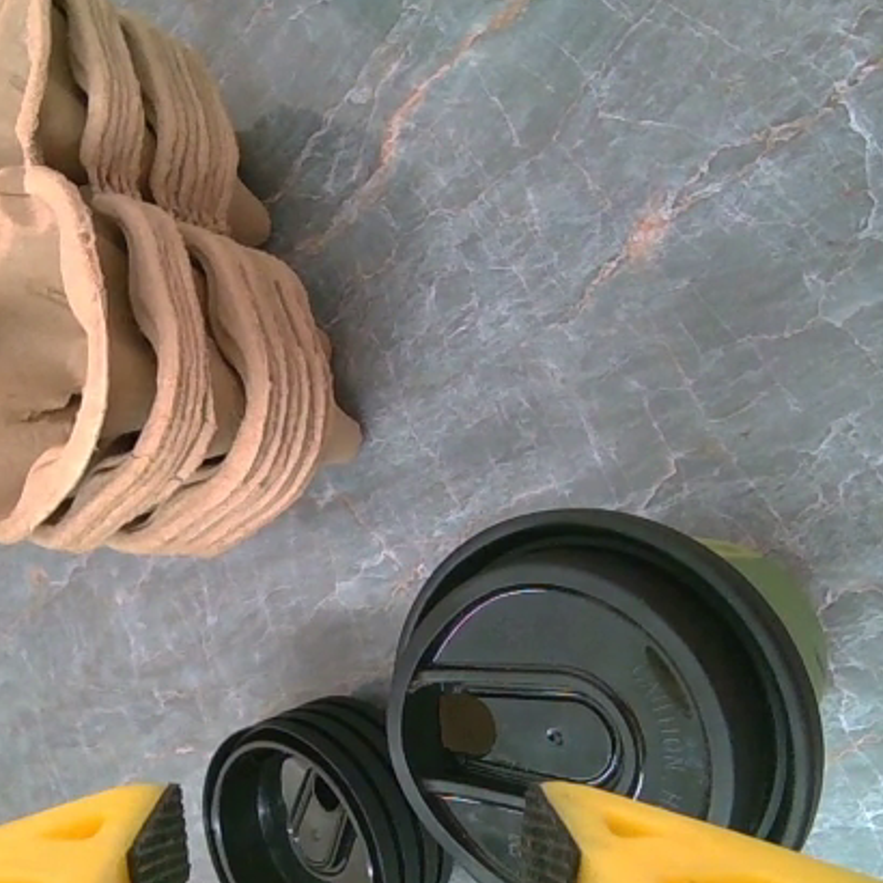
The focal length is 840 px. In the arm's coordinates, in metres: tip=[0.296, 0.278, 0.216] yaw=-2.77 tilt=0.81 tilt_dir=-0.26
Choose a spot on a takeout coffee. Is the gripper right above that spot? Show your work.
Takeout coffee: at (610, 716)
Spot straight below the gripper: (625, 692)
Gap right in the image ≈ -0.003 m
Gap up in the image ≈ -0.005 m
Image right, in the arm's axes = (cos(yaw), sin(yaw)) = (cos(-2.77), sin(-2.77)) = (-0.932, -0.363)
Image up, in the arm's axes = (-sin(yaw), cos(yaw)) = (0.363, -0.932)
Move = gap right · image right + gap up · image up = -0.003 · (-0.932, -0.363) + (-0.005) · (0.363, -0.932) = (0.001, 0.006) m
Goal = tip + move = (0.296, 0.278) + (0.001, 0.006) = (0.297, 0.284) m
Length of the move = √(0.001² + 0.006²) = 0.006 m
Lined up (within 0.02 m)? 0.006 < 0.02, so yes
